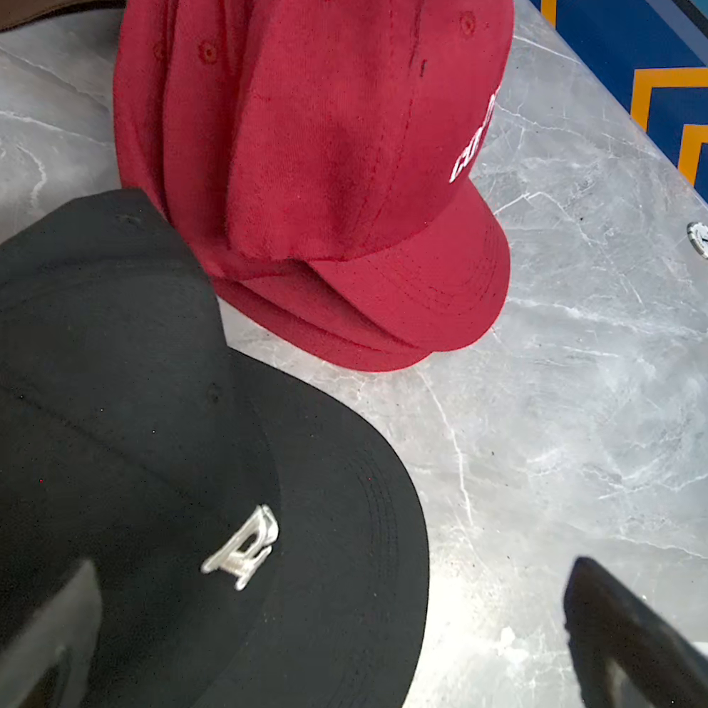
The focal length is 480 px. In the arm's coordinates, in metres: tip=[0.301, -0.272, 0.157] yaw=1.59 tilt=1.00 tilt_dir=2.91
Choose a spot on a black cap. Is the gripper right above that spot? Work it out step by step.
Black cap: pixel (76, 449)
Going straight down, the gripper lands at: (246, 583)
Gap right in the image ≈ -0.057 m
Gap up in the image ≈ 0.029 m
Image right, in the arm's axes = (cos(yaw), sin(yaw)) = (cos(1.59), sin(1.59)) = (-0.019, 1.000)
Image up, in the arm's axes = (-sin(yaw), cos(yaw)) = (-1.000, -0.019)
Move = gap right · image right + gap up · image up = -0.057 · (-0.019, 1.000) + 0.029 · (-1.000, -0.019) = (-0.028, -0.058) m
Goal = tip + move = (0.301, -0.272) + (-0.028, -0.058) = (0.273, -0.330) m
Length of the move = √((-0.028)² + (-0.058)²) = 0.064 m
Lined up (within 0.02 m)? 0.064 ≥ 0.02, so no
